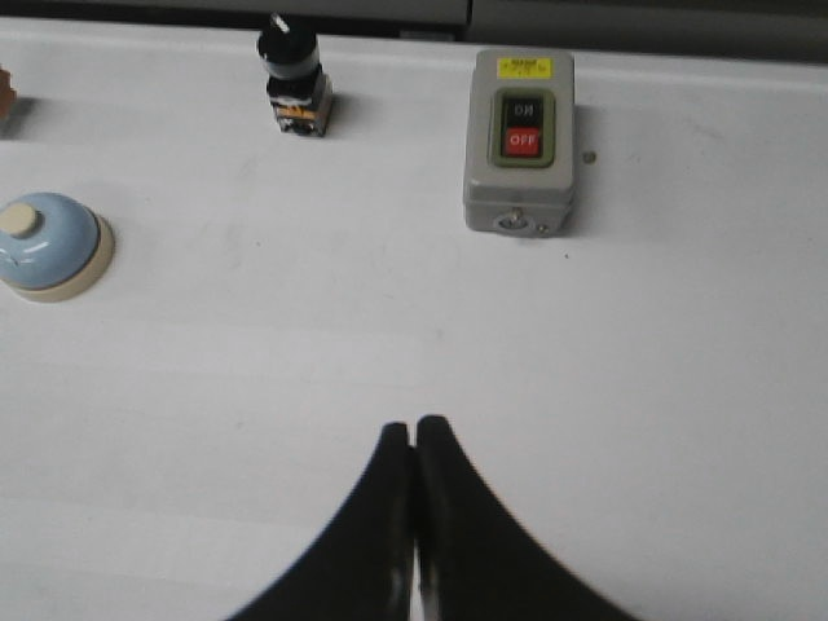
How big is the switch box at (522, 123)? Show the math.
True size ≈ 10.7 cm
Opposite edges: (516, 236), (526, 50)
Apparent size = √((526 − 516)² + (236 − 50)²) = 186 px
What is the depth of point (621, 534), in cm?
30.5
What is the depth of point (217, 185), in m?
0.402
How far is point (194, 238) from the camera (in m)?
0.386
